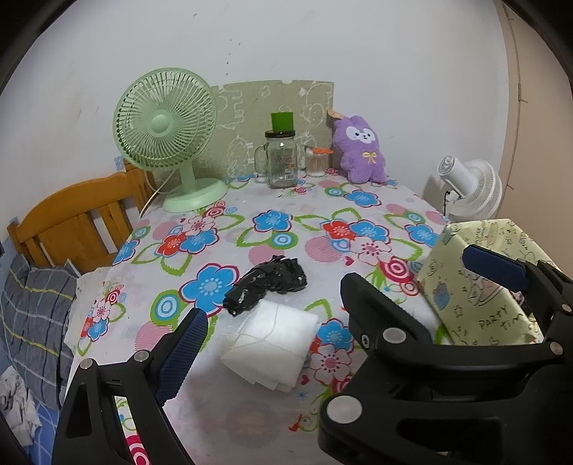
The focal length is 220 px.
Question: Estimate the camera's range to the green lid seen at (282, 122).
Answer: Looking through the camera, the green lid seen at (282, 122) is about 43.9cm away.

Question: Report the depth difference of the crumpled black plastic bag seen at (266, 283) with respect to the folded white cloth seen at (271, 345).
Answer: Along the depth axis, the crumpled black plastic bag seen at (266, 283) lies beyond the folded white cloth seen at (271, 345) by 6.0cm.

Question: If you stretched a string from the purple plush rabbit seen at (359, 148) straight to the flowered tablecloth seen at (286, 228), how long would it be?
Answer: The purple plush rabbit seen at (359, 148) and the flowered tablecloth seen at (286, 228) are 33.1cm apart.

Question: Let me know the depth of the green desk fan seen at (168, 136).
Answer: The camera depth at the green desk fan seen at (168, 136) is 32.1cm.

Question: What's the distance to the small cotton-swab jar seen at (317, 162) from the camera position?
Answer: The camera's distance to the small cotton-swab jar seen at (317, 162) comes out to 56.7cm.

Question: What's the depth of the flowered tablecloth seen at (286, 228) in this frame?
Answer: The flowered tablecloth seen at (286, 228) is at a depth of 38.3cm.

